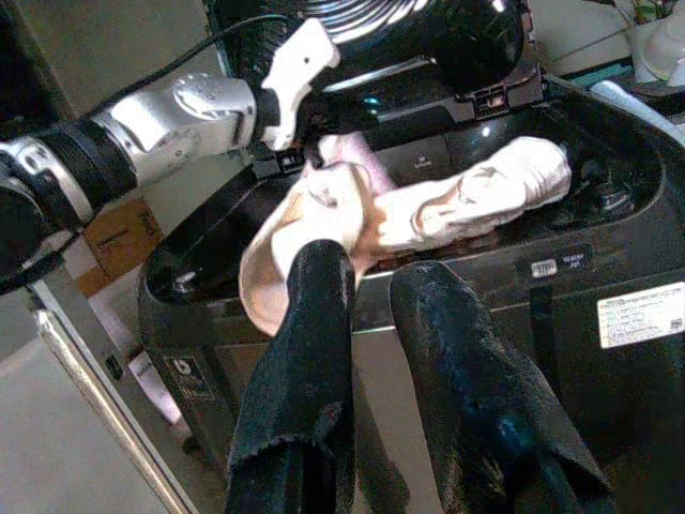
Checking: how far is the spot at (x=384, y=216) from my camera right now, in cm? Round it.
37 cm.
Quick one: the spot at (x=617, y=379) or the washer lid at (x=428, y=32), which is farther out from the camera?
The washer lid at (x=428, y=32).
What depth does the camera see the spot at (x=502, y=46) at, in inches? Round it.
22 in.
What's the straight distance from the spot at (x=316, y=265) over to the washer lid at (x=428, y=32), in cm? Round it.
59 cm.
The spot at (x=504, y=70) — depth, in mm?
576 mm.
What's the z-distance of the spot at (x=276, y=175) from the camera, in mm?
749 mm.
